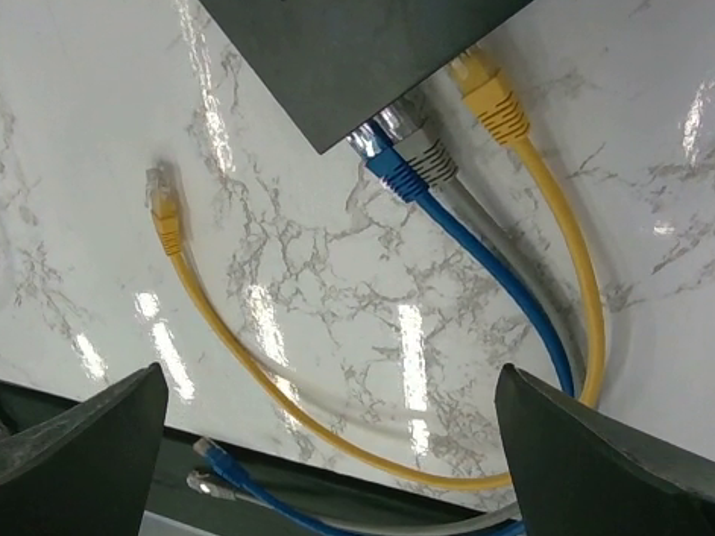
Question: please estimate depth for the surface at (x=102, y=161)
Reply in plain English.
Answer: The depth of the surface at (x=102, y=161) is 289 mm.

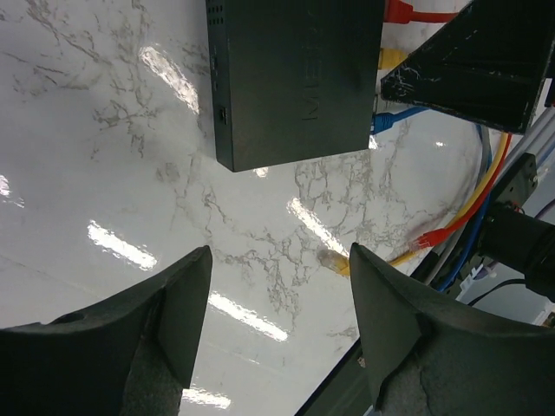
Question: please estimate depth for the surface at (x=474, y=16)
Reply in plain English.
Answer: The depth of the surface at (x=474, y=16) is 150 mm.

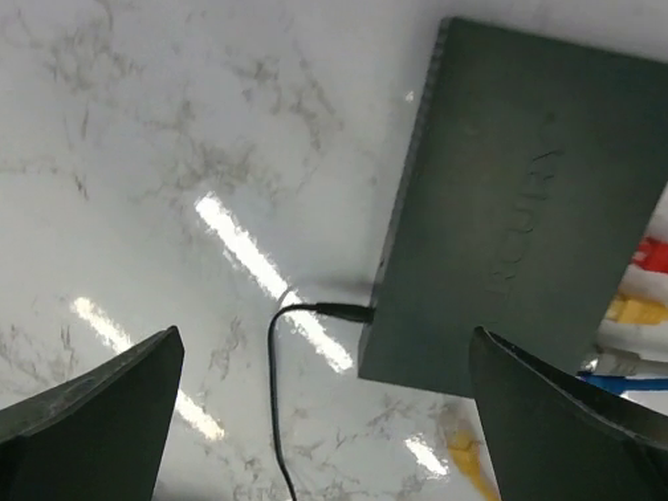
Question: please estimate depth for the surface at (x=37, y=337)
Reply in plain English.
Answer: The depth of the surface at (x=37, y=337) is 272 mm.

